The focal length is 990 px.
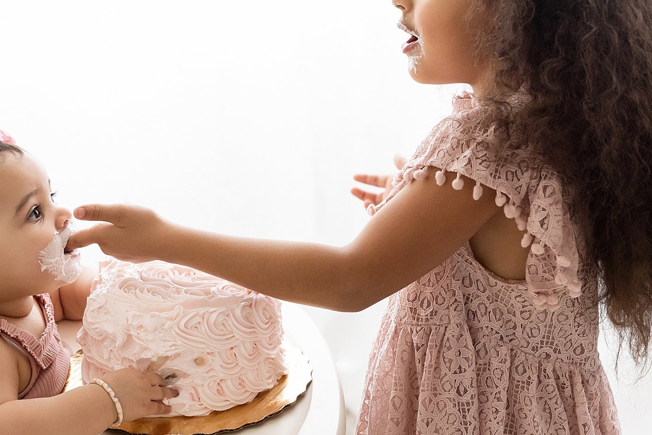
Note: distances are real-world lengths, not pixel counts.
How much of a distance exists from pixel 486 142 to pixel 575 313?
242 mm

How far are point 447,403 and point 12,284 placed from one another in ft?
1.59

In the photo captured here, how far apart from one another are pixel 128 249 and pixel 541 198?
1.34ft

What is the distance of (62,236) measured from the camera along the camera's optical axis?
3.40 ft

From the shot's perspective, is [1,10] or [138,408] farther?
[1,10]

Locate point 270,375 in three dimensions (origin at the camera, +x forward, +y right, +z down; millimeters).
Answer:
(1043, -59, 166)

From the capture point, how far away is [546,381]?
1119 millimetres

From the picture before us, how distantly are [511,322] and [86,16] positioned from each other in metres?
1.04

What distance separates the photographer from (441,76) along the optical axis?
1070mm

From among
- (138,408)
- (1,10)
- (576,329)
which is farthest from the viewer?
(1,10)

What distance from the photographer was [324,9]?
188 centimetres

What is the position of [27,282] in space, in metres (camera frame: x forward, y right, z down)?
(1.03, -0.32, 0.07)

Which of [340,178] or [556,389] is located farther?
[340,178]

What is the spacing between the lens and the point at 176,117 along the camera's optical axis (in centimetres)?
189

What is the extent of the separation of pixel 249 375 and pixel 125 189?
993mm

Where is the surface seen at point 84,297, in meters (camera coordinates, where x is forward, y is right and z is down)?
(1.24, -0.31, 0.10)

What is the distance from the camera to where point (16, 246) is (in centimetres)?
101

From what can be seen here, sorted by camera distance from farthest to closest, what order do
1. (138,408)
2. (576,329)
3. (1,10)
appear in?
(1,10), (576,329), (138,408)

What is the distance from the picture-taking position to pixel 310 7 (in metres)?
1.87

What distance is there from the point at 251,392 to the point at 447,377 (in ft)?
0.72

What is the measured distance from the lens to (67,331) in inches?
48.0

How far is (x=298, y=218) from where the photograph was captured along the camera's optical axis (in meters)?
2.03

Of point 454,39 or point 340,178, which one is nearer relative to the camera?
point 454,39
